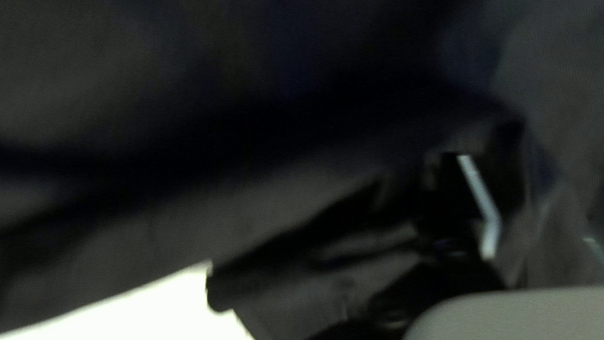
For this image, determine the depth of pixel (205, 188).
approximately 0.159 m
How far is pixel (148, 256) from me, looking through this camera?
approximately 0.162 m
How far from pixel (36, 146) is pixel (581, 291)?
approximately 0.150 m
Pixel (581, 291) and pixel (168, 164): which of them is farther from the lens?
pixel (168, 164)
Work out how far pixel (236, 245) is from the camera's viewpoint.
approximately 0.165 m
